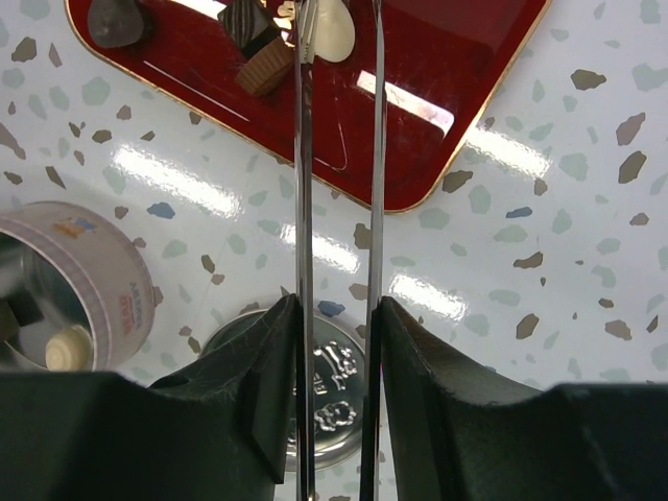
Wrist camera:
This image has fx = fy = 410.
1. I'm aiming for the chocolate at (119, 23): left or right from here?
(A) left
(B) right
A
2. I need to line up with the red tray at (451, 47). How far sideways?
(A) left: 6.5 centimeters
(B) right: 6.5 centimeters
B
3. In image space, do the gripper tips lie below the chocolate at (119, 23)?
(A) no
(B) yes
B
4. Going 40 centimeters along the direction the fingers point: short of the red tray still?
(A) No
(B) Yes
A
